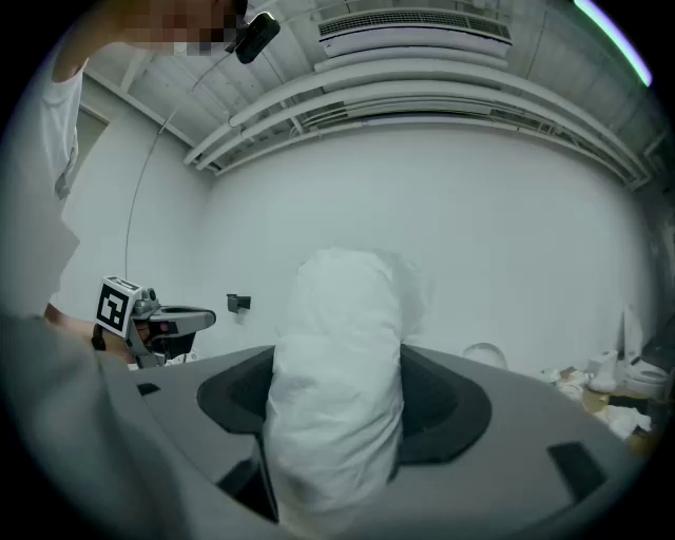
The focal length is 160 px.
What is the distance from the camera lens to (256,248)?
1199mm

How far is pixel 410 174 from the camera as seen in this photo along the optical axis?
0.913m

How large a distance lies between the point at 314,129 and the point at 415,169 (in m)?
0.979

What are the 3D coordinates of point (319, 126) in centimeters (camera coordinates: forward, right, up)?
(118.9, -18.9, 133.0)

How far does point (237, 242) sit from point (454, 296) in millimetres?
1678

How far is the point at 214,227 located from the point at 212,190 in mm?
758

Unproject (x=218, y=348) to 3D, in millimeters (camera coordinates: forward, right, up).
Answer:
(1171, -1113, -746)

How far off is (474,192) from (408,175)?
436mm

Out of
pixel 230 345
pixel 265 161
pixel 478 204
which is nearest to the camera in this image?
pixel 478 204

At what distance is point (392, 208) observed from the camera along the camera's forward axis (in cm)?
91.0

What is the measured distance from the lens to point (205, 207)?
1.707 metres

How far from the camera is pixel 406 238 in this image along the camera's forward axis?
2.799 ft

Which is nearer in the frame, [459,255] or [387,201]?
[459,255]

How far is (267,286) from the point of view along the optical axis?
1.097m

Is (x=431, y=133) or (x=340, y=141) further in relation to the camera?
(x=340, y=141)

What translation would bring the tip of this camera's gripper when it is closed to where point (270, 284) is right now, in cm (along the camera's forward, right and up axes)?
(98.3, -48.8, -6.4)

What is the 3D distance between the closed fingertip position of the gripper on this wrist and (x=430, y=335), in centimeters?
83.8

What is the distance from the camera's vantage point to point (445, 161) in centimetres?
85.0

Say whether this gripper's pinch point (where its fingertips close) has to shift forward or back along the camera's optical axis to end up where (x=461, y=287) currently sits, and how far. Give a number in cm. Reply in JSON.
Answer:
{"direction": "forward", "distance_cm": 60.8}

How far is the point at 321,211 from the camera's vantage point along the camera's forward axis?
1064 mm

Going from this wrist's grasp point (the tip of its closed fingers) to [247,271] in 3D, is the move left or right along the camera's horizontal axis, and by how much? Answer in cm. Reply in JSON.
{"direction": "left", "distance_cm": 74.1}

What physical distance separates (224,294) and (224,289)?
48mm

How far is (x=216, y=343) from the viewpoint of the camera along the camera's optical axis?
1190mm

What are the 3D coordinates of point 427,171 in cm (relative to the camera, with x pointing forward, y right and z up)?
(88.0, 58.6, 64.2)

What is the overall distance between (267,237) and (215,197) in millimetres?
1305

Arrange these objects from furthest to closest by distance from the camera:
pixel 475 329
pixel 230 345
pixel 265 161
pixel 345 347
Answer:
pixel 265 161 → pixel 230 345 → pixel 475 329 → pixel 345 347

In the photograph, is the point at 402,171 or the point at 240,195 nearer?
the point at 402,171
